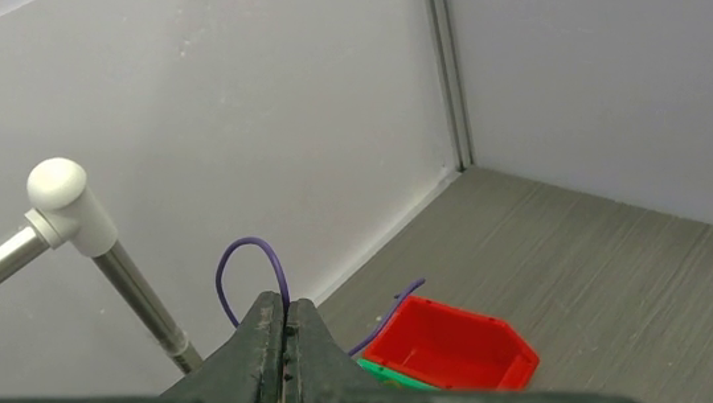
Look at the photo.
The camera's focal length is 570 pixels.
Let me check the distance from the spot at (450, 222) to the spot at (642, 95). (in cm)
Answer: 34.3
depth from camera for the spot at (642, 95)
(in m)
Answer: 0.862
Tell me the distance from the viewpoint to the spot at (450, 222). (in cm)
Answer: 102.6
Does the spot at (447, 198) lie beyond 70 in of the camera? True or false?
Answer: false
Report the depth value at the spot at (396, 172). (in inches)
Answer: 41.2
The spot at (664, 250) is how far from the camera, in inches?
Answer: 33.8
